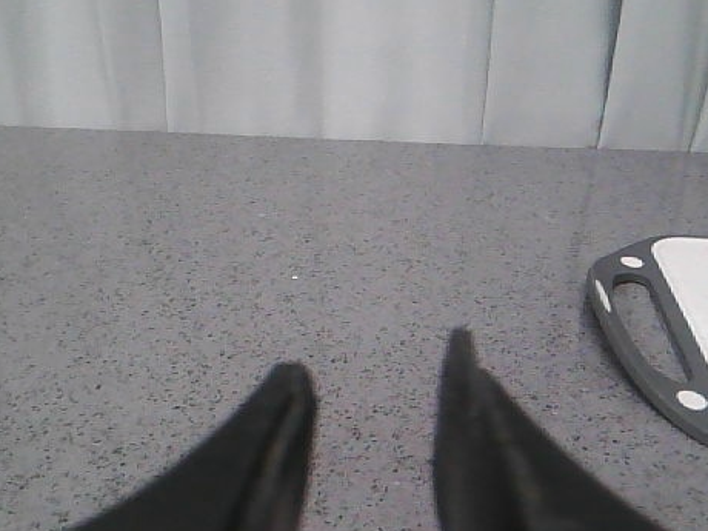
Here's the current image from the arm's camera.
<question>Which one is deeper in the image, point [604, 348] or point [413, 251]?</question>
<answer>Point [413, 251]</answer>
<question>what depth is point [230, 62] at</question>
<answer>72.7 cm</answer>
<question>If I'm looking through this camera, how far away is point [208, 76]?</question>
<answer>73.6 cm</answer>
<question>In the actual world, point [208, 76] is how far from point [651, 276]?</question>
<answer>45.4 cm</answer>
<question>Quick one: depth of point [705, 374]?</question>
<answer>41.4 cm</answer>
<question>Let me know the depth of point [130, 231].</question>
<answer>58.2 cm</answer>
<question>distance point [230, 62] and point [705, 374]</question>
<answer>51.2 cm</answer>
